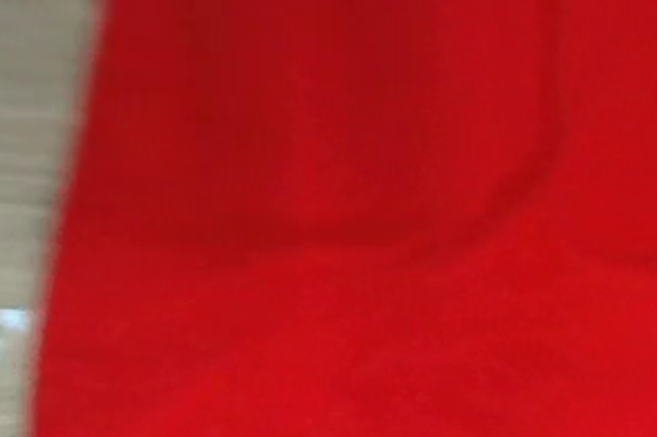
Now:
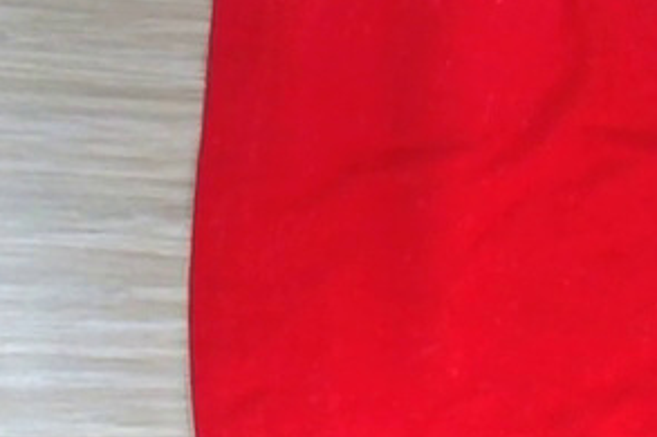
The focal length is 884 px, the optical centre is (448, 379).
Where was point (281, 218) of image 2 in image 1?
out of view
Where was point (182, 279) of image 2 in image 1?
out of view
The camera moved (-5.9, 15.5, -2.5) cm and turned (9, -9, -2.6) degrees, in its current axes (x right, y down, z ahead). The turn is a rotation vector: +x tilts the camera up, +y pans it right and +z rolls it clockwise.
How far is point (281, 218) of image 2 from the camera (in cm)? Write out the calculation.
Match in image 1: out of view, so can't triangulate
Estimated depth ≈ 27.6 cm
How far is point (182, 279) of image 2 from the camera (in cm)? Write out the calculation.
Match in image 1: out of view, so can't triangulate
Estimated depth ≈ 27.7 cm
